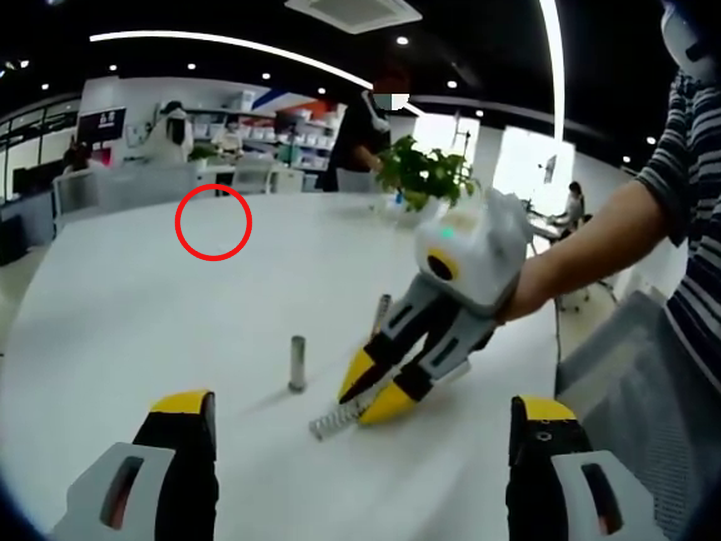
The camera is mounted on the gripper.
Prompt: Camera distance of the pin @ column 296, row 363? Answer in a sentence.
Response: Measured from the camera, the pin @ column 296, row 363 is 0.20 m away.

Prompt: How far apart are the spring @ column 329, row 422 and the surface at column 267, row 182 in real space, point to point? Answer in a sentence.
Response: A straight line from the spring @ column 329, row 422 to the surface at column 267, row 182 would be 2.97 m long.

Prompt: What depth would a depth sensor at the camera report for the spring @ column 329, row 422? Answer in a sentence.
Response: The spring @ column 329, row 422 has a depth from the camera of 0.19 m.

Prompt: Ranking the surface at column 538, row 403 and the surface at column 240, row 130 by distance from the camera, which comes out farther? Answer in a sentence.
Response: Between the surface at column 538, row 403 and the surface at column 240, row 130, the more distant from the lens is the surface at column 240, row 130.

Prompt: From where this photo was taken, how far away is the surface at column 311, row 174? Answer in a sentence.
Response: From the lens, the surface at column 311, row 174 is about 4.30 m away.

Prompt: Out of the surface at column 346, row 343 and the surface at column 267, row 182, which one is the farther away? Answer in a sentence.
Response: In this photo, of the surface at column 346, row 343 and the surface at column 267, row 182, the more distant one is the surface at column 267, row 182.

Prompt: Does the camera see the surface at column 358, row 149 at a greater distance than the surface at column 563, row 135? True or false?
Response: false

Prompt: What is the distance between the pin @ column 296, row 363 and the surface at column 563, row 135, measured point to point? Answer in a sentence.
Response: distance from the pin @ column 296, row 363 to the surface at column 563, row 135 is roughly 5.46 m

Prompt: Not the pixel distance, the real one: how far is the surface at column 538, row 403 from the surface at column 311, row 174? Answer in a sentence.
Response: The segment joining the surface at column 538, row 403 and the surface at column 311, row 174 has a length of 4.64 m.

